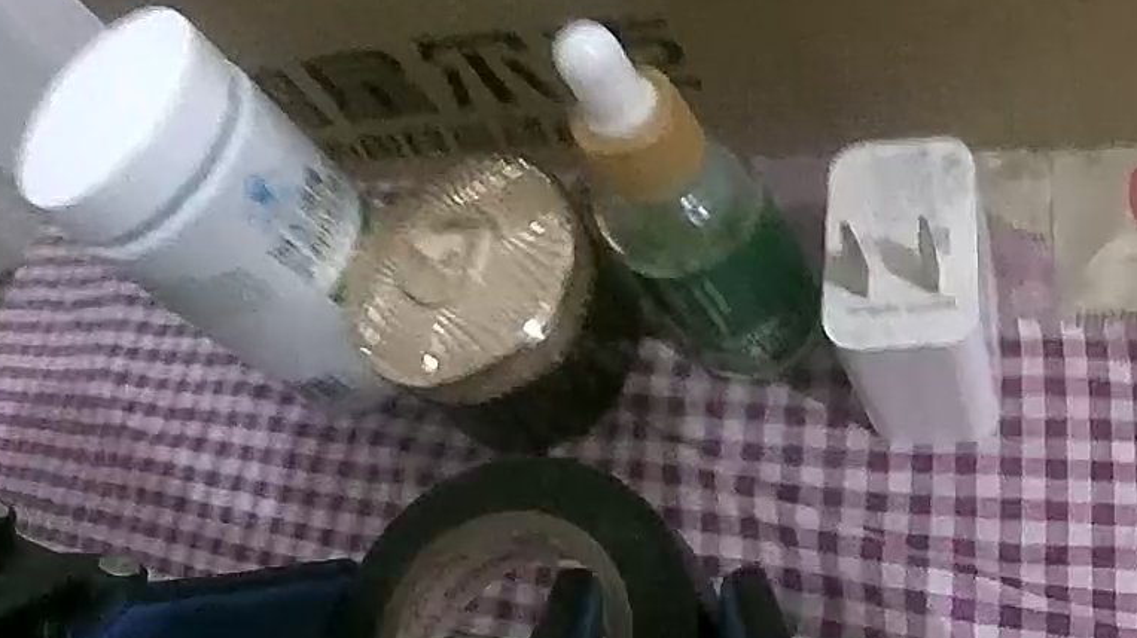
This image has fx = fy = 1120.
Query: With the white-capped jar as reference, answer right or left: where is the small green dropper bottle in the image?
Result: right
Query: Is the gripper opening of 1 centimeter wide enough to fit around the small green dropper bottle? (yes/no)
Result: no
